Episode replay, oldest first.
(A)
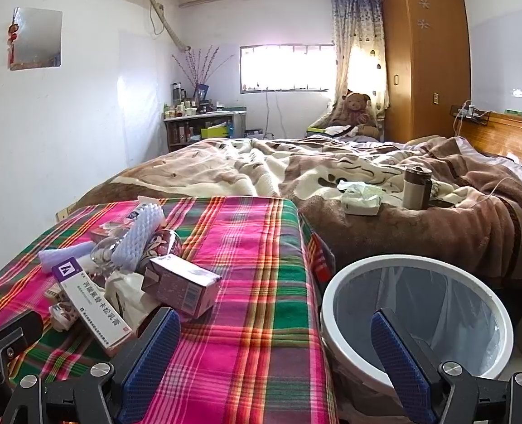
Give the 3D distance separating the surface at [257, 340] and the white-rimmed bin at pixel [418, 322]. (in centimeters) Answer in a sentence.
The distance separating the surface at [257, 340] and the white-rimmed bin at pixel [418, 322] is roughly 28.4 cm.

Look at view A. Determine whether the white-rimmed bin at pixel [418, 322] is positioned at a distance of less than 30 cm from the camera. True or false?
False.

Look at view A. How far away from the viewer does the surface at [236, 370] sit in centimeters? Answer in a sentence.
By my estimate, the surface at [236, 370] is 21.4 cm from the camera.

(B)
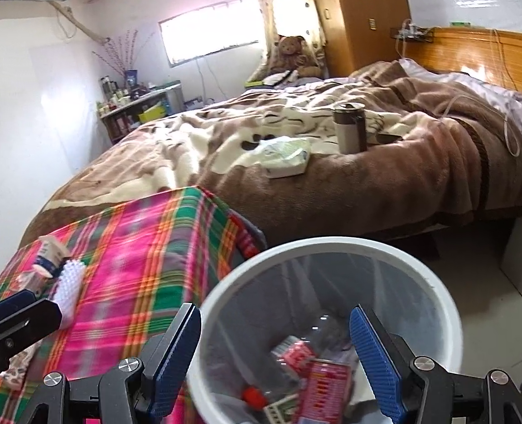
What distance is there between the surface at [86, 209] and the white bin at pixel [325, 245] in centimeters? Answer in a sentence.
As the crow flies, the surface at [86, 209] to the white bin at pixel [325, 245] is 72.4 cm.

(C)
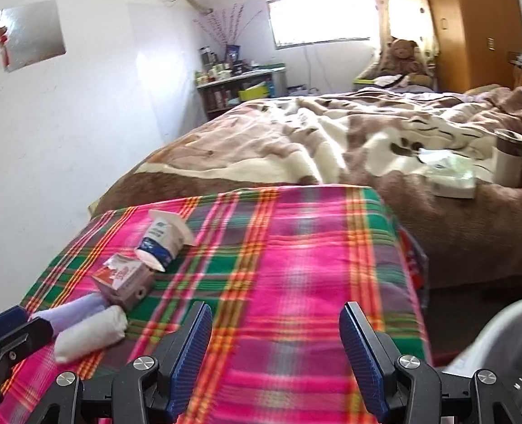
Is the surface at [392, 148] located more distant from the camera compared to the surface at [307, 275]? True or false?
True.

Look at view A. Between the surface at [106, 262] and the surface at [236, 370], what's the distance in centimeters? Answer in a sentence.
The surface at [106, 262] and the surface at [236, 370] are 22.5 cm apart.

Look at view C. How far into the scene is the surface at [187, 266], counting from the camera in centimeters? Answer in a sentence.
Along the camera's viewing axis, the surface at [187, 266] is 33.1 cm out.

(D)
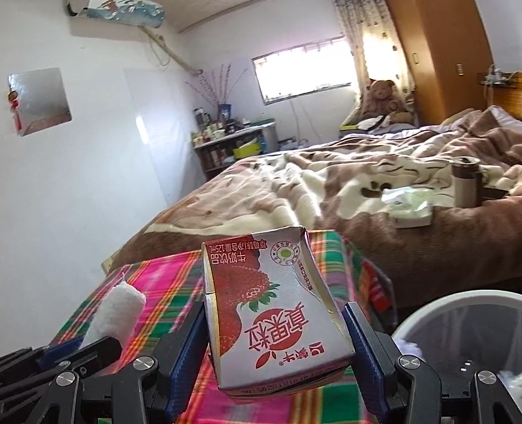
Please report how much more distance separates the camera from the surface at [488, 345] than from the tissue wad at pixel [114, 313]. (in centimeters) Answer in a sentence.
The camera's distance to the surface at [488, 345] is greater than its distance to the tissue wad at pixel [114, 313] by 7.6 cm.

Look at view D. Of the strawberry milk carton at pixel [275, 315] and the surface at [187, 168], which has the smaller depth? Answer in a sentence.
Out of the strawberry milk carton at pixel [275, 315] and the surface at [187, 168], closest to the camera is the strawberry milk carton at pixel [275, 315].

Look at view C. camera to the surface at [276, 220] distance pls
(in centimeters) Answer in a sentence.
The camera sees the surface at [276, 220] at a depth of 37.3 cm.

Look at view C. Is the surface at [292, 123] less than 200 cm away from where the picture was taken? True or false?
True.

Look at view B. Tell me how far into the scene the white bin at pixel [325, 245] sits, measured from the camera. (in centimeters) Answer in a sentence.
The z-distance from the camera to the white bin at pixel [325, 245] is 30.6 cm.

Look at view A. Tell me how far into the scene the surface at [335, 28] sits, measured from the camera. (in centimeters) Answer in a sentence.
Measured from the camera, the surface at [335, 28] is 224.9 cm away.

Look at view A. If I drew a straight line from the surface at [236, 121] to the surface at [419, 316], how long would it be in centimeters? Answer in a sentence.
The Euclidean distance from the surface at [236, 121] to the surface at [419, 316] measures 243.9 cm.

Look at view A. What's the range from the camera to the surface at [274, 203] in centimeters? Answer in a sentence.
The distance between the lens and the surface at [274, 203] is 59.9 cm.

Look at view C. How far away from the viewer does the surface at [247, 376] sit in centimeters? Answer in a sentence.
The camera depth at the surface at [247, 376] is 19.1 cm.

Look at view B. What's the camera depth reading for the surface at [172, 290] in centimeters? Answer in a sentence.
Measured from the camera, the surface at [172, 290] is 30.2 cm away.

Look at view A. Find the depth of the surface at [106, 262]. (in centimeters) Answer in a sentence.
From the lens, the surface at [106, 262] is about 32.3 cm away.

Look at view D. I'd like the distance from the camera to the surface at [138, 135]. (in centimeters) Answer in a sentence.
From the lens, the surface at [138, 135] is about 187.9 cm away.

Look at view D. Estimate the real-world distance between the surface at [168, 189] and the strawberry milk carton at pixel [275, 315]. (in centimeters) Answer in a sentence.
The distance separating the surface at [168, 189] and the strawberry milk carton at pixel [275, 315] is roughly 216.9 cm.

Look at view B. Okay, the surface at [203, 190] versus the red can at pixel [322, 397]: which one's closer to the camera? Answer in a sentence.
The surface at [203, 190] and the red can at pixel [322, 397] differ in depth, and the closer of them is the red can at pixel [322, 397].

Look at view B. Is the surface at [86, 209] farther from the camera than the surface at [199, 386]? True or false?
True.

